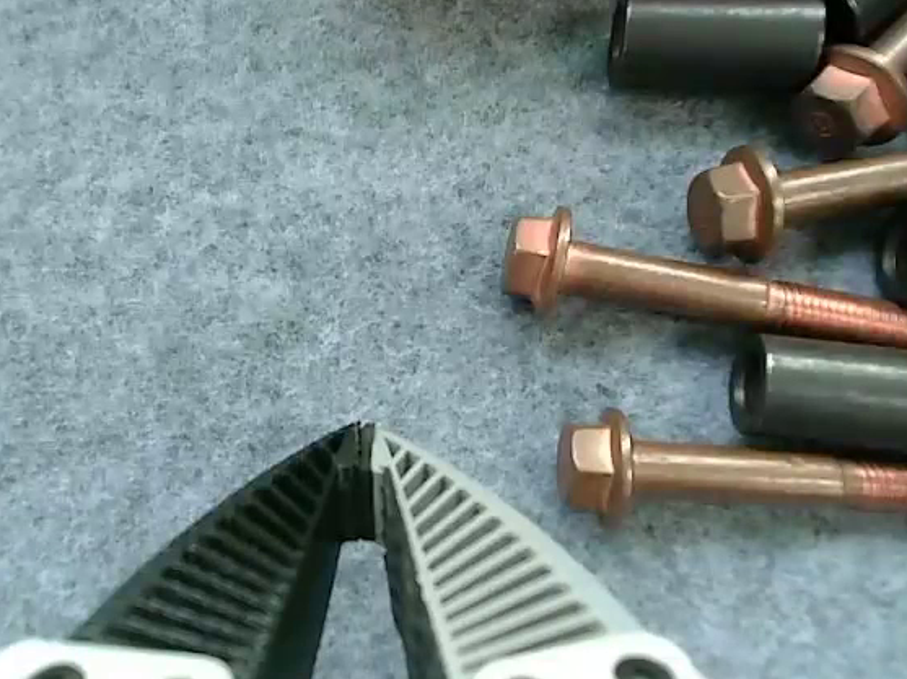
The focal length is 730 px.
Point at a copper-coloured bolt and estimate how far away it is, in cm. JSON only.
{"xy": [608, 468], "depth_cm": 11.7}
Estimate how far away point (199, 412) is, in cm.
13.6
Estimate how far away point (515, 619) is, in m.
0.08
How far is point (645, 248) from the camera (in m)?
0.13
